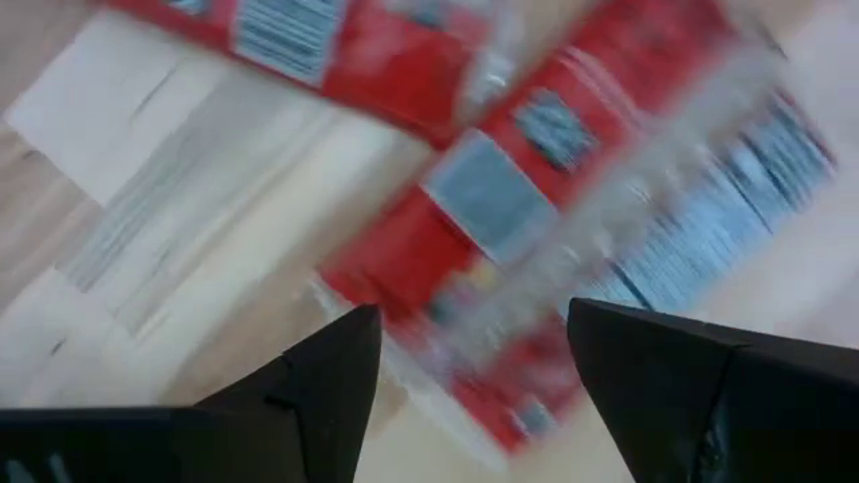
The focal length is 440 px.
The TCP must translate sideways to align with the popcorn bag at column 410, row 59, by 1.8 cm left.
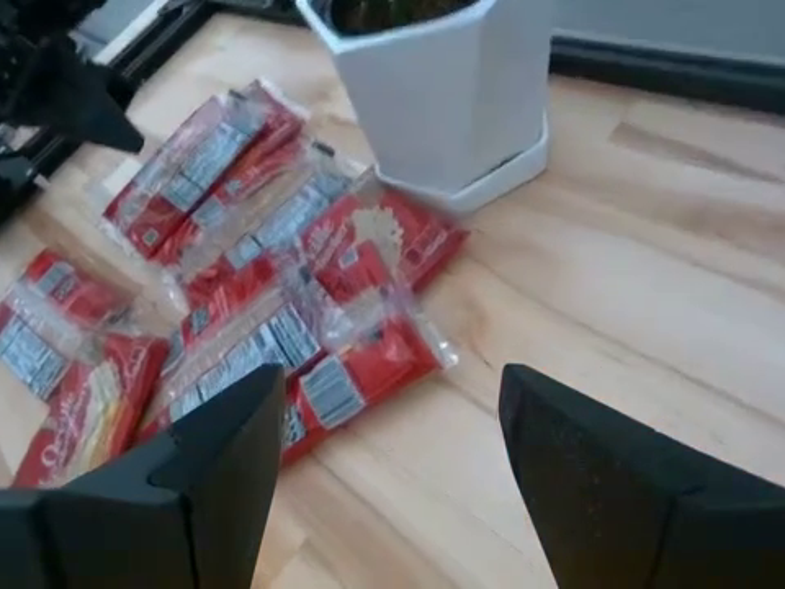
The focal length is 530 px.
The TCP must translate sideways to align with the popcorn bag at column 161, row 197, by 17.4 cm left.
